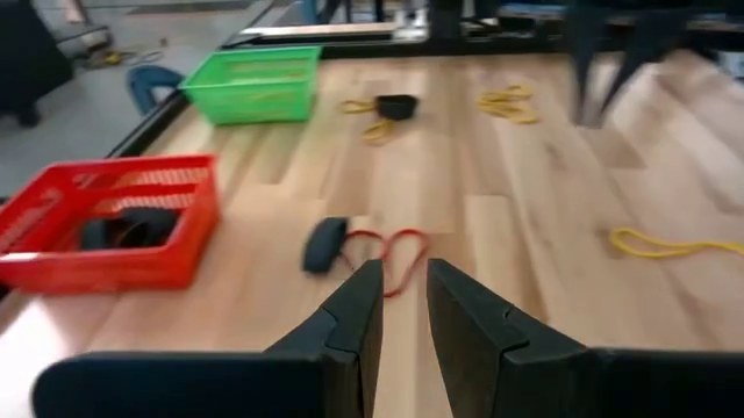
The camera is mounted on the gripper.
[request] The red basket located at (81, 191), left of the hand or right of it?
[reply] Hmm, left.
[request] how should the end effector move to reach the green basket located at (249, 86), relative to itself
[reply] It needs 15.4 cm to the left, 4.4 cm up and 35.4 cm forward.
[request] find the forward offset of the red basket located at (81, 191) from the fingertips along the approach axis
[reply] 22.3 cm in the pointing direction.
